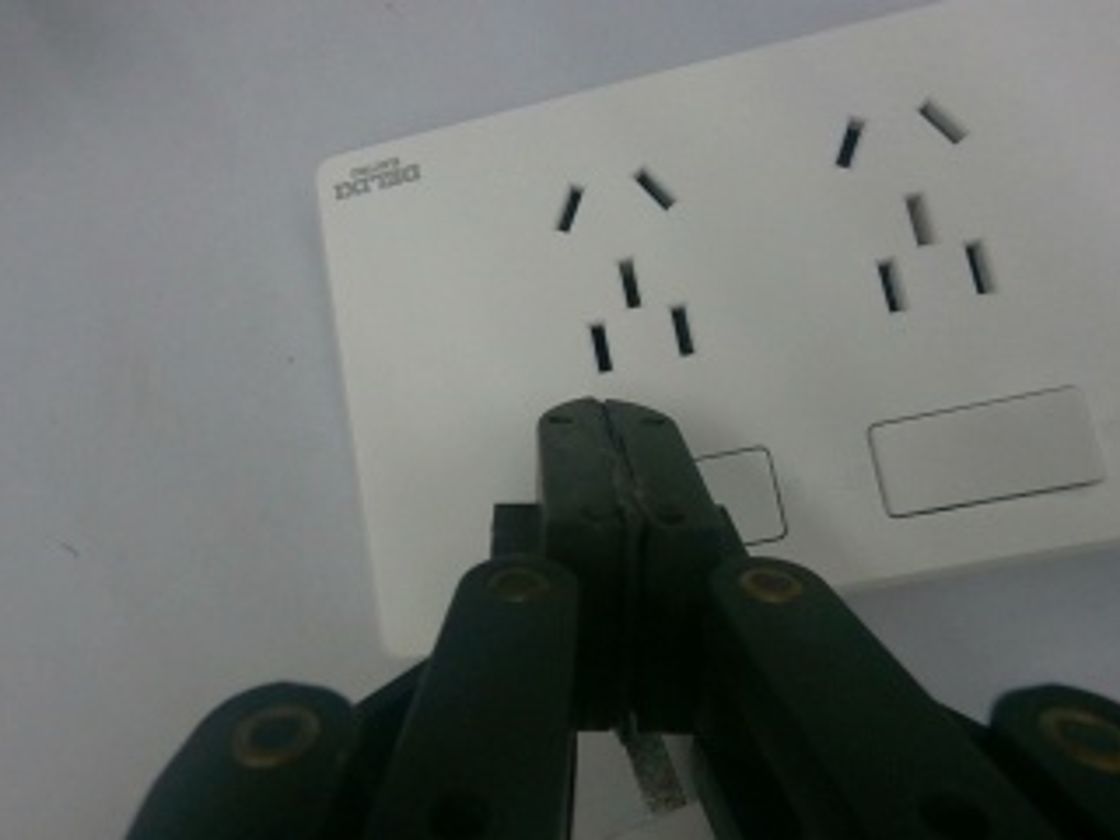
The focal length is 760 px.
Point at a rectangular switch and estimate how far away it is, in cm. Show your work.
Location: (995, 449)
Edges: (879, 471), (1092, 433)
Size in the image = √((1092 - 879)² + (471 - 433)²) = 216 px
True size ≈ 2.9 cm
Distance = focal length · true size / size in the image = 760 · 2.9 / 216 = 10.2 cm
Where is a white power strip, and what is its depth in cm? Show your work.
Location: (883, 239)
Edges: (786, 47), (869, 579)
Size in the image = √((869 - 786)² + (579 - 47)²) = 538 px
True size ≈ 8.3 cm
Distance = focal length · true size / size in the image = 760 · 8.3 / 538 = 11.7 cm
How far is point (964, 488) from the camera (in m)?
0.11
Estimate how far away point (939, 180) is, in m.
0.11
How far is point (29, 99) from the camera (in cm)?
16.8
